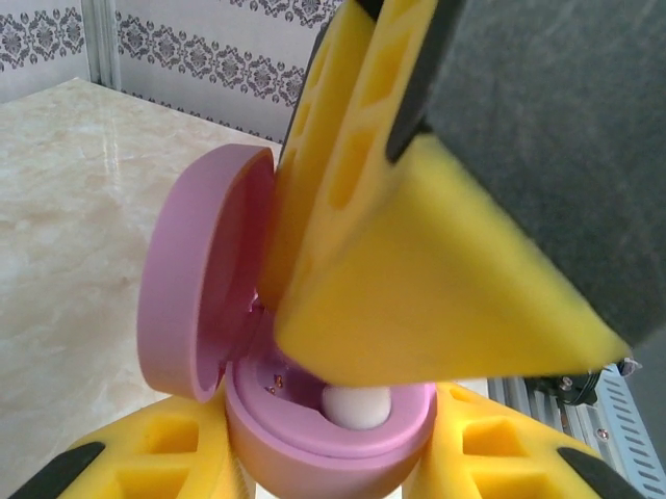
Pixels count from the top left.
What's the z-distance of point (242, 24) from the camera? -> About 0.662 m from the camera.
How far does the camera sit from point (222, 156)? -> Approximately 0.069 m.
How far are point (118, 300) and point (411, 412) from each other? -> Just about 0.361 m.
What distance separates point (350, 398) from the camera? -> Point (350, 398) sits about 0.063 m away.
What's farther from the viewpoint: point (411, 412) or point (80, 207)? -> Point (80, 207) is further away.
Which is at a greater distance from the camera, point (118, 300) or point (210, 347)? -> Point (118, 300), I'd say.
